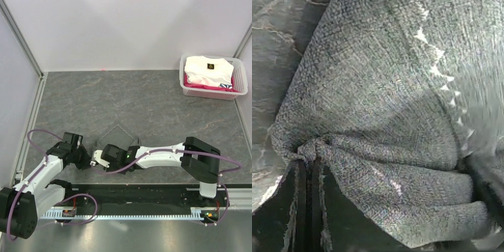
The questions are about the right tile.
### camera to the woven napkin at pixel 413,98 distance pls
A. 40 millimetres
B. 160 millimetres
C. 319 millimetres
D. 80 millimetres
B. 160 millimetres

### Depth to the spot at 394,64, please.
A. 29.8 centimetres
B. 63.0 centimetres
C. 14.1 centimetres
C. 14.1 centimetres

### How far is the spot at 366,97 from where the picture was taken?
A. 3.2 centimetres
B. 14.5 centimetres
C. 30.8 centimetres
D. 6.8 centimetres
B. 14.5 centimetres

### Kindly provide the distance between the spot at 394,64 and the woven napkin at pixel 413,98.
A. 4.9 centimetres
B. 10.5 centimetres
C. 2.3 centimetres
C. 2.3 centimetres

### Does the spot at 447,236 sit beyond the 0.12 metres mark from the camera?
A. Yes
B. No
A. Yes

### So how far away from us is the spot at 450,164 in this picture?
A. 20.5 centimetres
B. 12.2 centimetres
A. 20.5 centimetres

